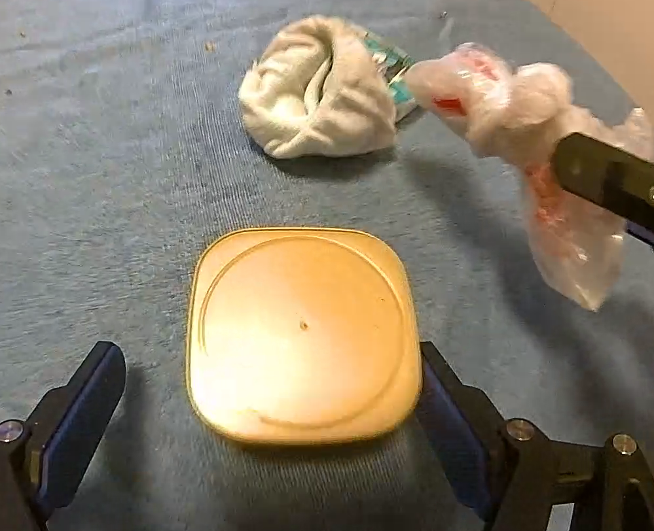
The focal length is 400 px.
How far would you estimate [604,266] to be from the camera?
0.104 m

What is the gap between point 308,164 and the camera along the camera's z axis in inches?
6.75

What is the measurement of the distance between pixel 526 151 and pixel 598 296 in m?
0.051

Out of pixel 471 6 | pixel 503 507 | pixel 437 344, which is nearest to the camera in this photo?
pixel 503 507

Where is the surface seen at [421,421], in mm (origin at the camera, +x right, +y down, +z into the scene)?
(28, 44, 105)

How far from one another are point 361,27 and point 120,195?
7.98 inches

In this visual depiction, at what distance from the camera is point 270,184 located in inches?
6.40

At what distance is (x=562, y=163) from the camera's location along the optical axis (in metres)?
0.101

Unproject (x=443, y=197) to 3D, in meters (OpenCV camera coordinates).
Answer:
(0.053, -0.030, 0.175)

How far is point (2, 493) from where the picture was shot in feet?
0.149

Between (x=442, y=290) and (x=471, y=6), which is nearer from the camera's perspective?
(x=442, y=290)

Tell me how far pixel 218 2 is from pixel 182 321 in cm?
24.3

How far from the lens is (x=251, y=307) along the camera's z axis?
104 mm

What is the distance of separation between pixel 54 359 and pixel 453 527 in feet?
0.479

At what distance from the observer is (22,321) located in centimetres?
11.5

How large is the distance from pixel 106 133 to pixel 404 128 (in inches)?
5.86

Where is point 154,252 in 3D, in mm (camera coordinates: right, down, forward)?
(-64, -4, 139)

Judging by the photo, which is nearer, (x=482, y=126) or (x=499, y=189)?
(x=482, y=126)

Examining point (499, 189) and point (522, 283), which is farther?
point (499, 189)

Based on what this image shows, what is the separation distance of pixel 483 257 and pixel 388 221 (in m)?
0.044

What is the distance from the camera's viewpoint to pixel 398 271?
0.380ft

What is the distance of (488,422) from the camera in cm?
8.2

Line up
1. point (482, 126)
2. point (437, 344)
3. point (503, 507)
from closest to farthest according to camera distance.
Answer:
1. point (503, 507)
2. point (482, 126)
3. point (437, 344)
